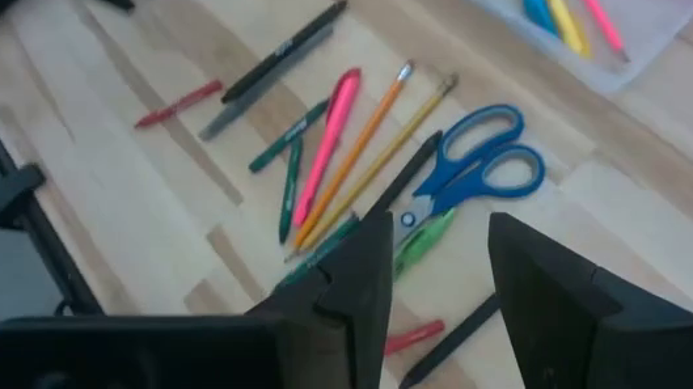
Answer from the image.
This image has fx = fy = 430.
Query: Which way should I slide the picture under the crop box to centre the scissors, left or right?
Result: left
Query: If the gripper were lined up over the scissors but meant to reach the black pen at pixel (326, 17), which way should it shift in the image, left or right?
Result: left
Query: Would pushing the blue pen at pixel (539, 13) to the left, as seen from the camera, move it toward the black pen at pixel (326, 17)?
Result: yes
Query: Starting from the centre of the picture, which direction leads toward the blue pen at pixel (539, 13), right or left?
Result: right
